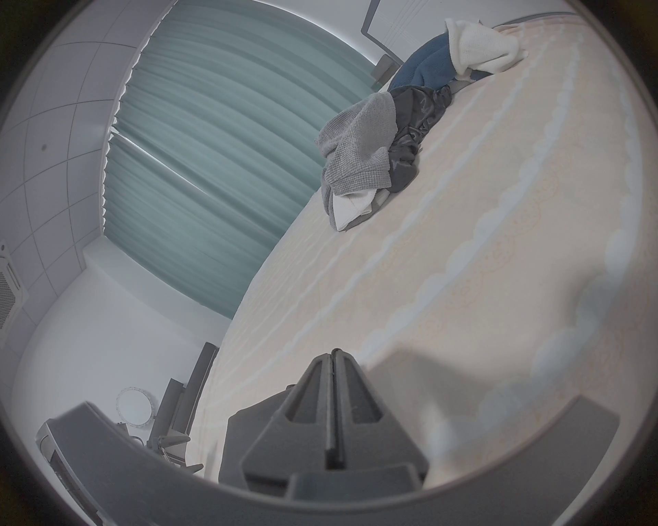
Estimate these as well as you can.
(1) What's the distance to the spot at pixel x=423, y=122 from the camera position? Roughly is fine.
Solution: Approximately 23 centimetres.
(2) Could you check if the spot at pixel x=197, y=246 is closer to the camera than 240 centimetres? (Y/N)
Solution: Y.
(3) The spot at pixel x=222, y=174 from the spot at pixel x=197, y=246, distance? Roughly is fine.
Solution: About 89 centimetres.
